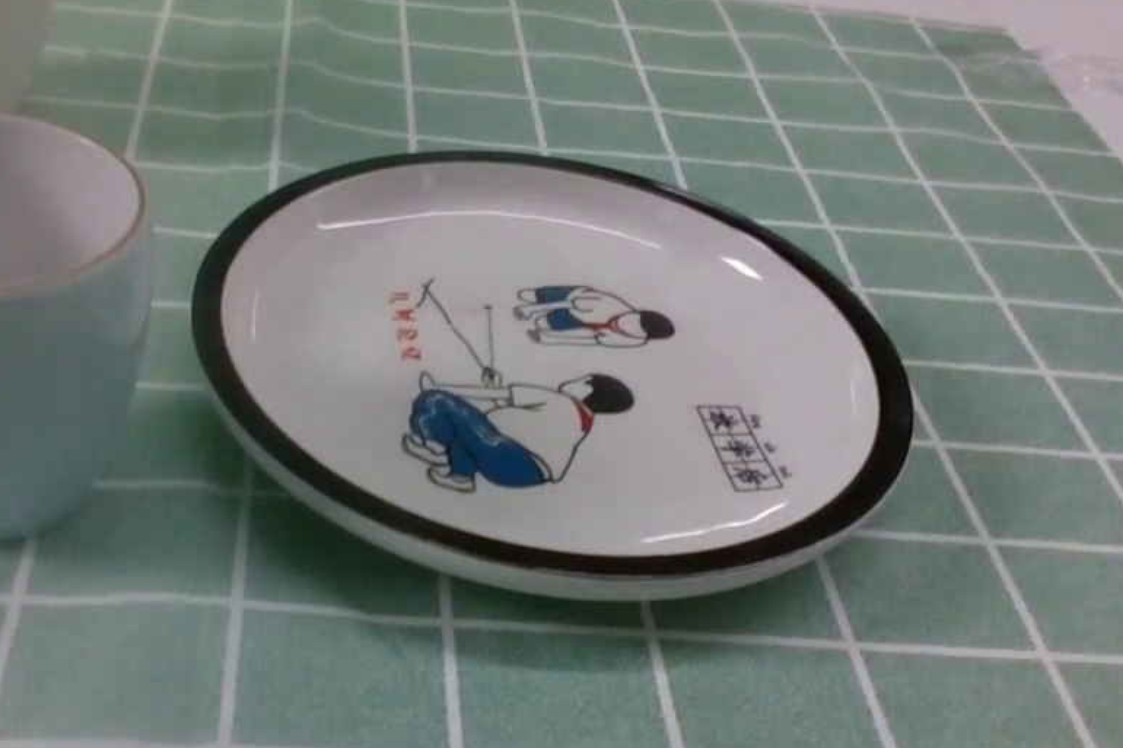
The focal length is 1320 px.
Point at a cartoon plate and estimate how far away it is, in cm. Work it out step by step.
Position in the image: (543, 371)
Edges: (193, 305), (908, 448)
Span in the image = sqrt((908 - 193)^2 + (448 - 305)^2) = 729 px
Physical span ≈ 18.4 cm
Distance from the camera = focal length * physical span / span in the image = 1320 * 18.4 / 729 = 33.3 cm
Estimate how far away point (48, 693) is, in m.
0.270
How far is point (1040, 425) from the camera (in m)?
0.391
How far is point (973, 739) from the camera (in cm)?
29.6
